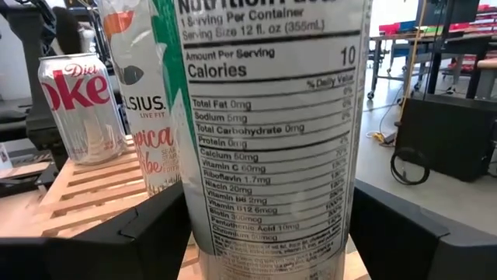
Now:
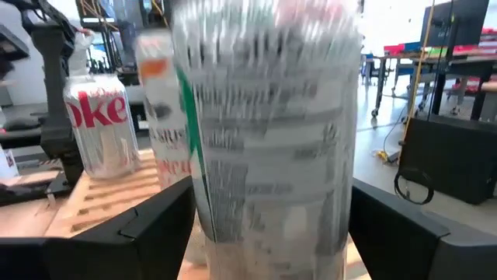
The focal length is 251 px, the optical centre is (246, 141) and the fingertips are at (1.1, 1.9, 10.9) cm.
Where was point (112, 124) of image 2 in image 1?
[93, 106]
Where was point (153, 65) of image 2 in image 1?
[116, 19]
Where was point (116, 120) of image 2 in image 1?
[97, 101]
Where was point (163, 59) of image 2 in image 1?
[128, 12]
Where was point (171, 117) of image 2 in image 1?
[142, 79]
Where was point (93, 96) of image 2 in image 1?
[70, 74]
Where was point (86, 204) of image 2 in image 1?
[69, 189]
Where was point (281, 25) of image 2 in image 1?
out of view
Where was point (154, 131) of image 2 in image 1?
[126, 98]
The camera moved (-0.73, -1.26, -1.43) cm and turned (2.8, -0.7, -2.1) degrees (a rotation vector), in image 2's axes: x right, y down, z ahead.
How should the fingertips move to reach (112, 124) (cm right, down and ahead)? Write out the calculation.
Match in image 1: (93, 106)
Lens distortion: small
With the camera's turn undone = (93, 106) rotated by (-2.8, 0.7, 2.1) degrees = (99, 113)
Parallax in x = 99 − 112 = -13 px
Pixels from centre = 99 − 246 = -147 px
Depth = (focal length × move right − pixels from centre × move ahead) ÷ parallax = (251 × (-0.73) − (-147) × (-1.43)) ÷ (-13) = (-183.23 − 210.21) ÷ (-13) = -393.44 ÷ (-13) = 30.3 cm
Right of the camera ≈ -16.4 cm
Down from the camera ≈ -2.0 cm
From the fingertips = (right, down, depth) − fingertips = (-16.4, -2.0, 30.3) − (1.1, 1.9, 10.9) = (-17.5, -3.9, 19.4) cm
If I closed now, would that point be between the fingertips? no
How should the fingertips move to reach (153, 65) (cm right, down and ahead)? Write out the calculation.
Match in image 1: (116, 19)
Lens distortion: small
With the camera's turn undone = (116, 19) rotated by (-2.8, 0.7, 2.1) degrees = (127, 30)
Parallax in y = 30 − 65 = -35 px
Pixels from centre = 30 − 141 = -111 px
Depth = (focal length × move down − pixels from centre × move ahead) ÷ parallax = (251 × (-1.26) − (-111) × (-1.43)) ÷ (-35) = (-316.26 − 158.73) ÷ (-35) = -474.99 ÷ (-35) = 13.6 cm
Right of the camera = (x − centre x) × depth ÷ focal length = (153 − 246) × 13.6 ÷ 251 = -5.0 cm
Down from the camera = (y − centre y) × depth ÷ focal length = (65 − 141) × 13.6 ÷ 251 = -4.1 cm
From the fingertips = (right, down, depth) − fingertips = (-5.0, -4.1, 13.6) − (1.1, 1.9, 10.9) = (-6.1, -6.0, 2.7) cm
If I closed now, would that point be between the fingertips? no
